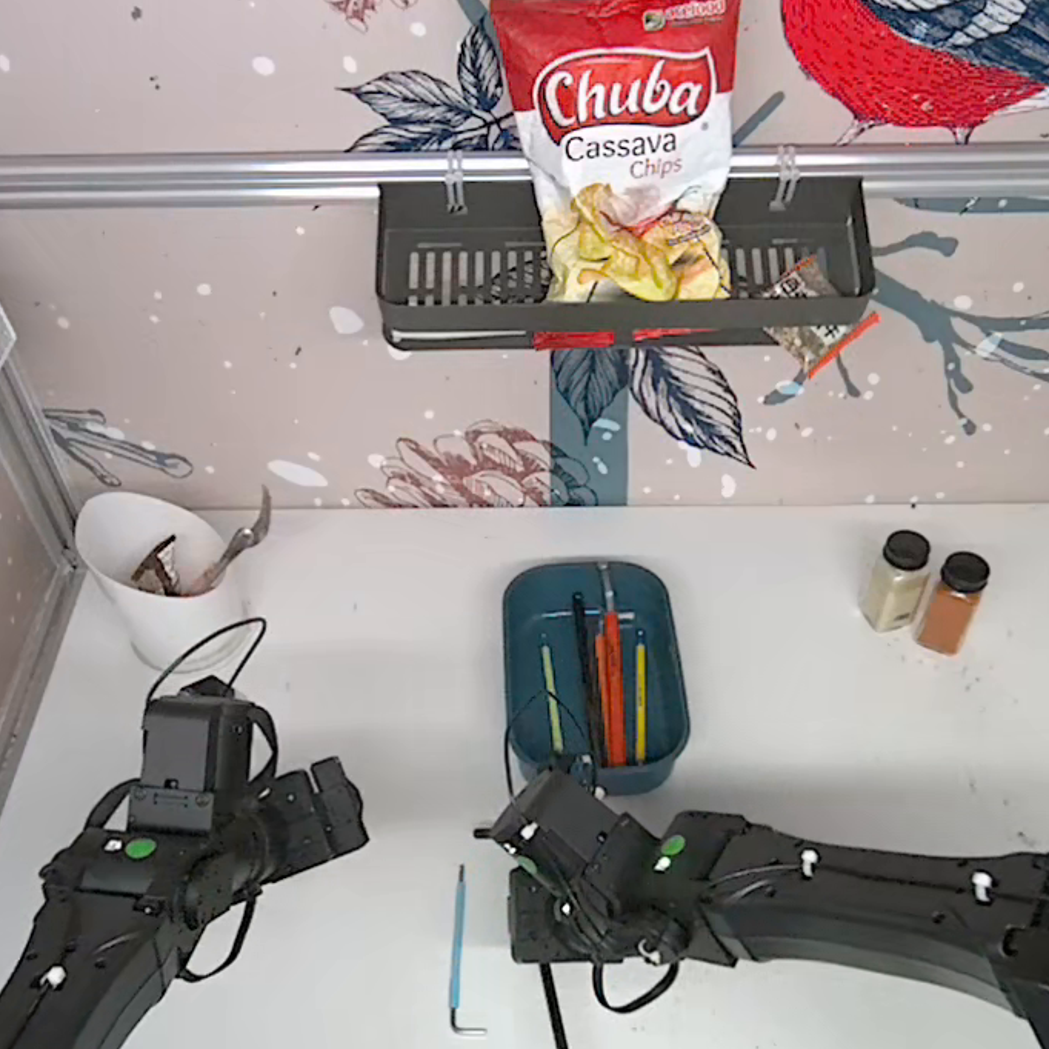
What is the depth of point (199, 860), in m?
0.60
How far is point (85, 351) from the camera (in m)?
1.11
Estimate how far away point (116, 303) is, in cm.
108.3
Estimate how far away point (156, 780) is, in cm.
64.7
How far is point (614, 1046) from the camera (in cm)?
86.1
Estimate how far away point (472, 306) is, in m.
0.95
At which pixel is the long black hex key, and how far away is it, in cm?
(577, 597), 113.3 cm
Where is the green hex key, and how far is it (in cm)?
(552, 683), 109.2 cm
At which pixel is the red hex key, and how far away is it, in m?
(614, 632), 1.107 m
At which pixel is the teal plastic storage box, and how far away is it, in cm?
(545, 671), 110.0 cm
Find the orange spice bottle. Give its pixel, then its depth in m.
(948, 625), 1.100 m
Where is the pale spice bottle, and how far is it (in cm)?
(895, 586), 108.7 cm
